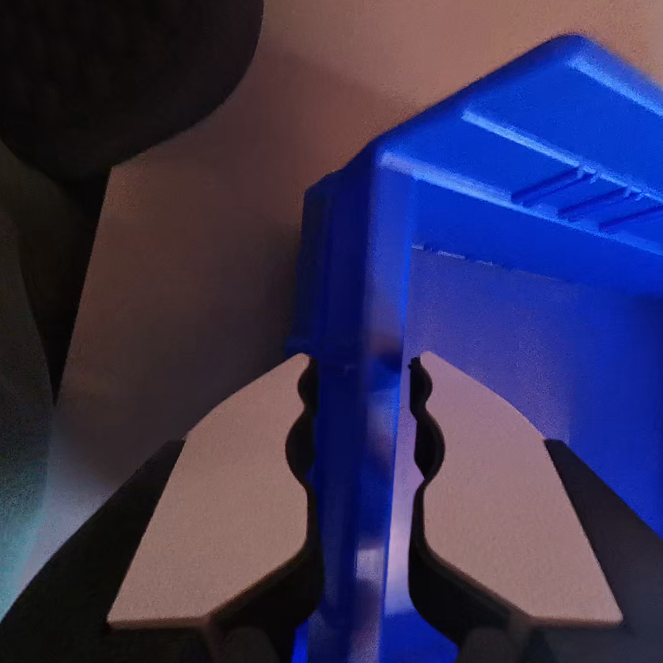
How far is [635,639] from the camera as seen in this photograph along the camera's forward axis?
53mm

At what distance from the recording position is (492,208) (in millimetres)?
169

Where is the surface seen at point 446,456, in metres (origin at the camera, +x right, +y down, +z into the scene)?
(0.023, 0.025, 0.086)

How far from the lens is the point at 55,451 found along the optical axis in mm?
202

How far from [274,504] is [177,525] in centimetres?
1.6

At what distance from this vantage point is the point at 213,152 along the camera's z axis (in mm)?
217

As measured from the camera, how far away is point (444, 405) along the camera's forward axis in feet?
0.333

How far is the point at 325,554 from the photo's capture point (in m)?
0.135

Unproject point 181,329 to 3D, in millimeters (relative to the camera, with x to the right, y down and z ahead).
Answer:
(-66, 2, 217)

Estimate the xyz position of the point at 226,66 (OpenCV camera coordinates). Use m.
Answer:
(-0.039, -0.100, 0.199)

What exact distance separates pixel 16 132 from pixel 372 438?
178 millimetres

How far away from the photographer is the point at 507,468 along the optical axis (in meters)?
0.082

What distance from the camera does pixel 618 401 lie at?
0.277 metres

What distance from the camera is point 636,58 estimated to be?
0.308 m
